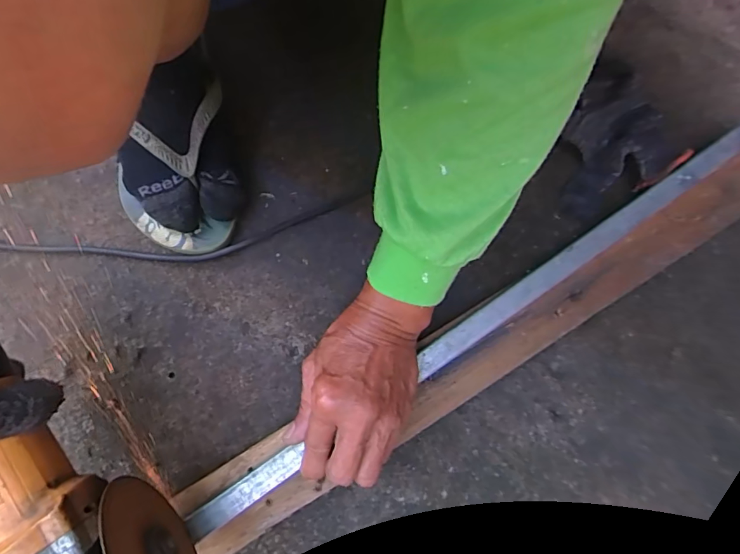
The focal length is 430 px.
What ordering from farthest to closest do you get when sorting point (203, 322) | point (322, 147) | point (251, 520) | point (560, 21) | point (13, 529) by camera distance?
point (322, 147)
point (203, 322)
point (251, 520)
point (13, 529)
point (560, 21)

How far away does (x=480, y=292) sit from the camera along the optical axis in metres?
0.393

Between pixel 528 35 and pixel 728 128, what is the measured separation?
0.358m

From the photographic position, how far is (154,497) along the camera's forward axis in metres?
0.294

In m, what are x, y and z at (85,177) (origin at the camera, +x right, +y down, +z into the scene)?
(-0.276, -0.097, 0.399)

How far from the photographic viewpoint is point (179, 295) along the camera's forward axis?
38.0cm

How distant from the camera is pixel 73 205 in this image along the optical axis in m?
0.395

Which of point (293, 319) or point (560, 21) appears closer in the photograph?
point (560, 21)

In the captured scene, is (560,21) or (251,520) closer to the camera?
(560,21)

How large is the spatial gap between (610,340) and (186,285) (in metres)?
0.386

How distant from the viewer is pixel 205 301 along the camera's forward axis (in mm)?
382

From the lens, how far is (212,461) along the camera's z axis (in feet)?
1.148

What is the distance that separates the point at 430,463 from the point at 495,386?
0.286 ft

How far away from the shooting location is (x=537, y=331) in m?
0.372

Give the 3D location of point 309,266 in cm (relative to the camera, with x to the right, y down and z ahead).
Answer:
(-5.8, -0.9, 39.7)

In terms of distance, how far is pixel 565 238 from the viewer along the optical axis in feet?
1.346

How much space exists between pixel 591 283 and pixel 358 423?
0.807 feet

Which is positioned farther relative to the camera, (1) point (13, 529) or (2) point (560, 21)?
(1) point (13, 529)

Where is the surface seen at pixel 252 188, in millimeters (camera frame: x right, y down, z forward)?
(-114, -86, 408)

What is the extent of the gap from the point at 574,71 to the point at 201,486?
37.1 centimetres

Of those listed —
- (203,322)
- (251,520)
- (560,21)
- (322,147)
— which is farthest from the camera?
(322,147)

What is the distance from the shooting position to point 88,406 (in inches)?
13.96

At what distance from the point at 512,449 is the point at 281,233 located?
0.279 meters
